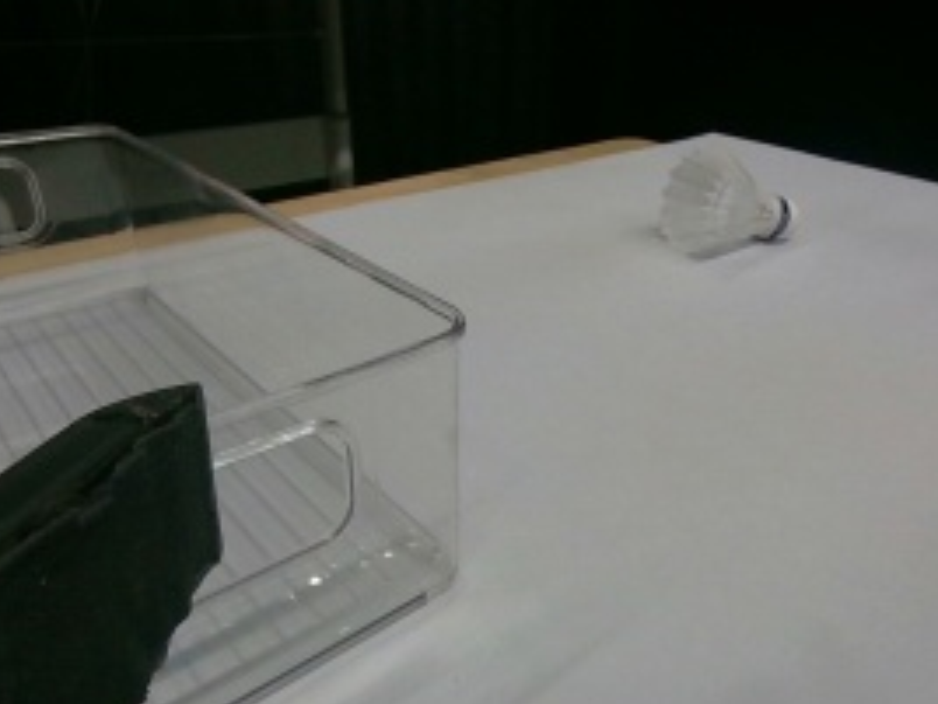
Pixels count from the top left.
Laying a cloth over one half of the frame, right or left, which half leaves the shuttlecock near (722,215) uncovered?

left

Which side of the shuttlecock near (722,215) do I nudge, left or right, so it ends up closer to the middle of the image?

right

